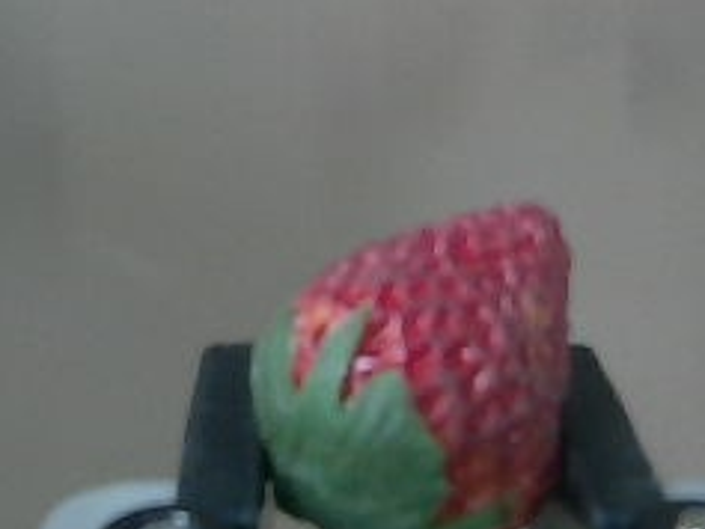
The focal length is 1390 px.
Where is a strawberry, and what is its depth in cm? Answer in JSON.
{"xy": [411, 375], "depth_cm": 13.1}
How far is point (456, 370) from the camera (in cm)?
13.2
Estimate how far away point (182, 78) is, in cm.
19.7
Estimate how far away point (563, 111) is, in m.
0.197
